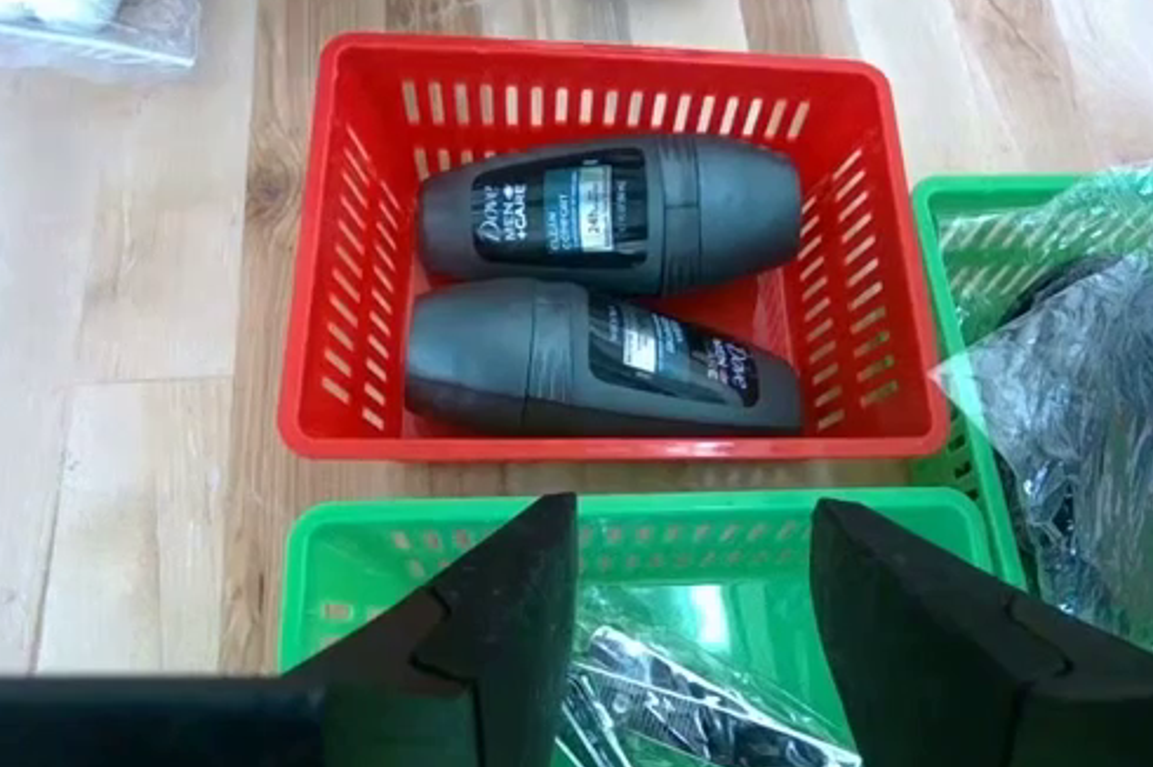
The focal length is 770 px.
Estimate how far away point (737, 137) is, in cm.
22.9
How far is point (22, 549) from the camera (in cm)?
20.1
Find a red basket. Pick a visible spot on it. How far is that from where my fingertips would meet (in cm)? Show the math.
Where the fingertips would meet: pixel (697, 521), depth ≈ 10.9 cm
Red basket: pixel (429, 102), depth ≈ 21.3 cm
Forward = object depth - fingertip depth = 21.3 - 10.9 = 10.4 cm
Right of the fingertips ≈ -6.5 cm
Down from the fingertips ≈ -10.0 cm
Distance = sqrt(forward^2 + right^2 + down^2) = sqrt(10.4^2 + (-6.5)^2 + (-10.0)^2) = 15.8 cm
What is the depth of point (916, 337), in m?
0.189
